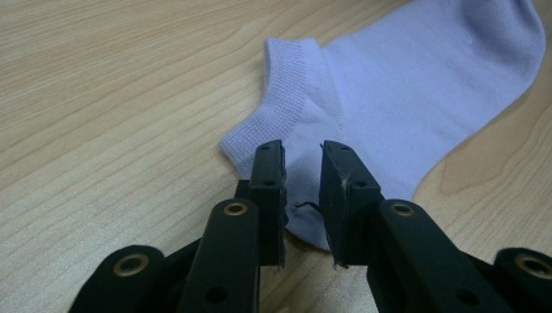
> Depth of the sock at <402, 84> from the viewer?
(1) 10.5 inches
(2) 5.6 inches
2
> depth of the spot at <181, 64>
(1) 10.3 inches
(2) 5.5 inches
2
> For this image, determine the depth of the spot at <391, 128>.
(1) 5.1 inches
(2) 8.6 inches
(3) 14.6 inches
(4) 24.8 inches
1
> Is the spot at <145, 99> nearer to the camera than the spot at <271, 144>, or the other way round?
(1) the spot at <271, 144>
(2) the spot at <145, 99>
1
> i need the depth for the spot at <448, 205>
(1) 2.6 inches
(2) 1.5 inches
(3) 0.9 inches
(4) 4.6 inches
4
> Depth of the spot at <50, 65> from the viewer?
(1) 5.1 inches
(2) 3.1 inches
1
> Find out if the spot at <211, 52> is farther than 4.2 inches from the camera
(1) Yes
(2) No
1
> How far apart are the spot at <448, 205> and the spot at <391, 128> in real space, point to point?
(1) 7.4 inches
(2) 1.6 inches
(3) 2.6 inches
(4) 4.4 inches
2
